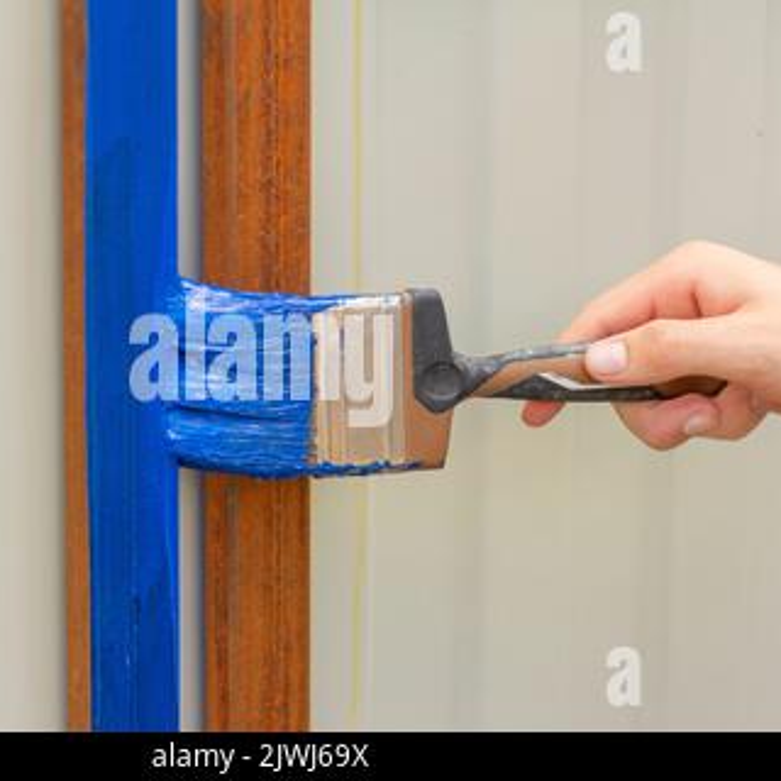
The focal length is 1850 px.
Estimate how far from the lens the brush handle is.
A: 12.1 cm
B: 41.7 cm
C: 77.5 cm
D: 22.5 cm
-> C
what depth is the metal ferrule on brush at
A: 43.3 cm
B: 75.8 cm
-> B
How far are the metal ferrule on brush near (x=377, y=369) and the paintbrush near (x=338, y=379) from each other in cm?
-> 1.6 cm
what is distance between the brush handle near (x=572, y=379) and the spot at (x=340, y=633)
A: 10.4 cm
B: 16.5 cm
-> B
